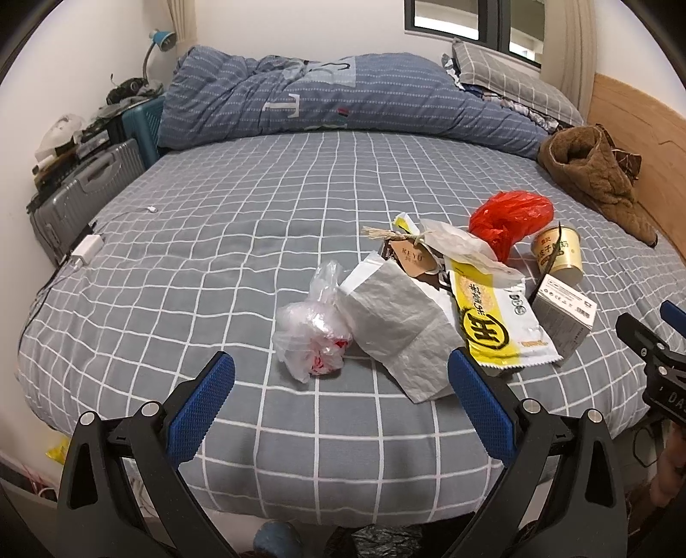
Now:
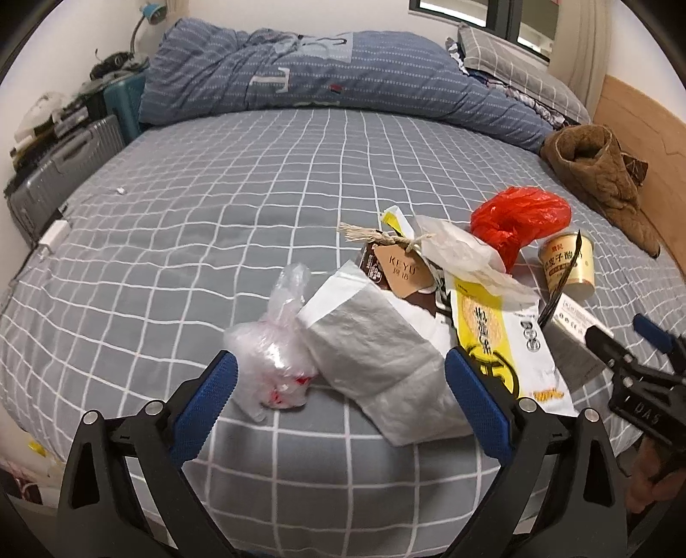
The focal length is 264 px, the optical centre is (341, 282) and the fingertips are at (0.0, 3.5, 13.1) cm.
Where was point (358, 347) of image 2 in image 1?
[384, 307]
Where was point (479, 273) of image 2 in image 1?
[472, 258]
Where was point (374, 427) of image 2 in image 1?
[398, 387]
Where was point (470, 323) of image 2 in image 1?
[466, 293]
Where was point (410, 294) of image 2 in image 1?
[419, 274]
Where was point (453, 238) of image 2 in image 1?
[449, 232]
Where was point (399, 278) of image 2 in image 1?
[410, 264]
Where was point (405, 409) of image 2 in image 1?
[422, 362]
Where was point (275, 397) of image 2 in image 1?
[318, 363]
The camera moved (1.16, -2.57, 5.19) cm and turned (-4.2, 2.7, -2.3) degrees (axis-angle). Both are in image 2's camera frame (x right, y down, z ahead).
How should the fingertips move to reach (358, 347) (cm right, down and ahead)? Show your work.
In image 1: (384, 307)
Lens distortion: small
Without the rotation = (384, 307) rotated by (4.2, -2.7, 2.3) degrees = (371, 289)
Disparity in y = 289 - 347 = -58 px
Pixels from centre = 289 - 282 = 7 px
Depth = (focal length × move down - pixels from centre × move ahead) / disparity = (264 × (-2.57) - 7 × 5.19) / (-58) = (-678.48 - 36.33) / (-58) = -714.81 / (-58) = 12.3 cm
Right of the camera = (x - centre x) × depth / focal length = (358 - 341) × 12.3 / 264 = 0.8 cm
Down from the camera = (y - centre y) × depth / focal length = (347 - 282) × 12.3 / 264 = 3.0 cm
Offset = (right, down, depth) - fingertips = (0.8, 3.0, 12.3) - (0.0, 3.5, 13.1) = (0.8, -0.5, -0.8) cm
Between the fingers? yes
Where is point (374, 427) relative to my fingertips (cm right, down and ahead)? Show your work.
In image 1: (398, 387)
Lens distortion: too large to triangulate
Depth ≈ 16.3 cm
Right of the camera ≈ 2.3 cm
Down from the camera ≈ 10.1 cm
Offset = (right, down, depth) - fingertips = (2.3, 10.1, 16.3) - (0.0, 3.5, 13.1) = (2.3, 6.6, 3.2) cm
Between the fingers? no
